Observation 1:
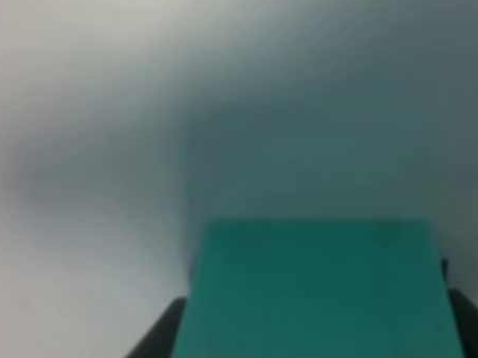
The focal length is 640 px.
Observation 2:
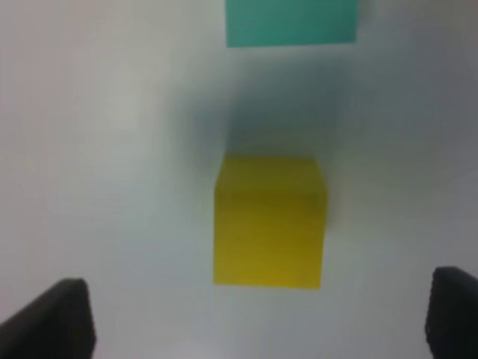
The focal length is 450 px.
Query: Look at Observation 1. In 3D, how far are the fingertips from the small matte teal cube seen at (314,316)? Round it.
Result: 2 centimeters
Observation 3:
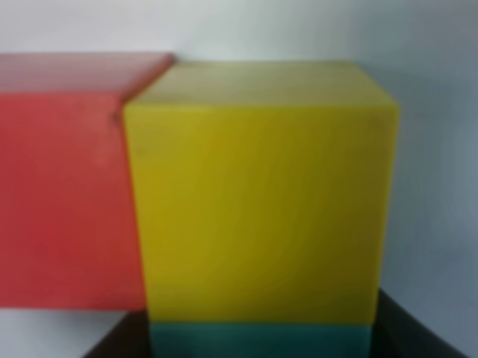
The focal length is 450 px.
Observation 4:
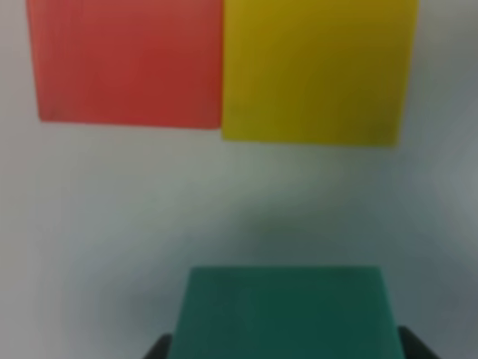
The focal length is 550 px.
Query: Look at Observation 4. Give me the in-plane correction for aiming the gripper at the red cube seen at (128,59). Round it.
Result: left: 3 centimeters; up: 6 centimeters
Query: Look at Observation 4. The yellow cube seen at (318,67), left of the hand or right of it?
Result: right
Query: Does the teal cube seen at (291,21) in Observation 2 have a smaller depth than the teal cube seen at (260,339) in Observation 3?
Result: no
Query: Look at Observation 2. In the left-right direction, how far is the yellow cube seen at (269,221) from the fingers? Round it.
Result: right: 1 centimeter
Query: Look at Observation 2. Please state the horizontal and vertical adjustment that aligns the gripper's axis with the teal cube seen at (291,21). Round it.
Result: right: 1 centimeter; up: 6 centimeters
